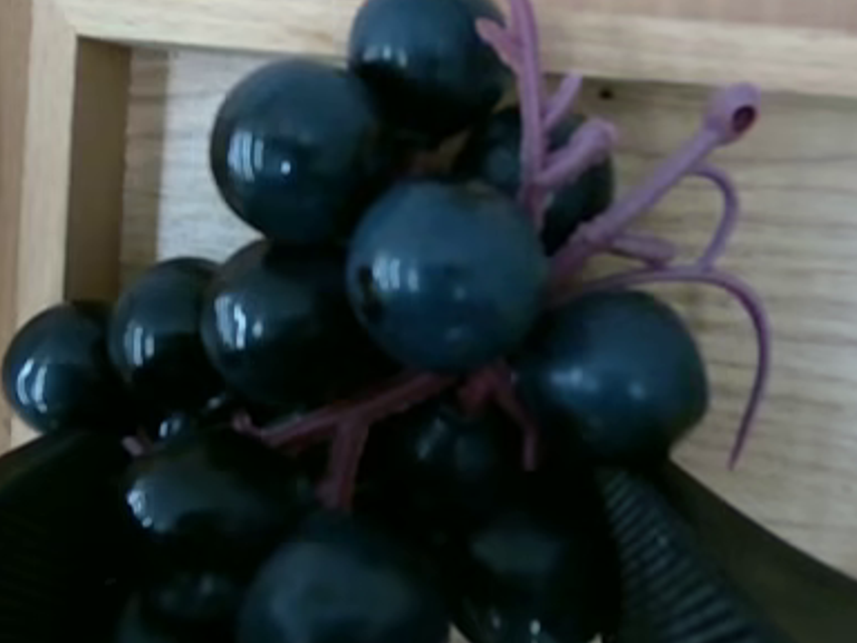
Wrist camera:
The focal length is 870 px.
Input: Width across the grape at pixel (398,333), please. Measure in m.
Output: 0.02 m
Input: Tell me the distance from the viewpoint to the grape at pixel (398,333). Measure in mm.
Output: 83 mm
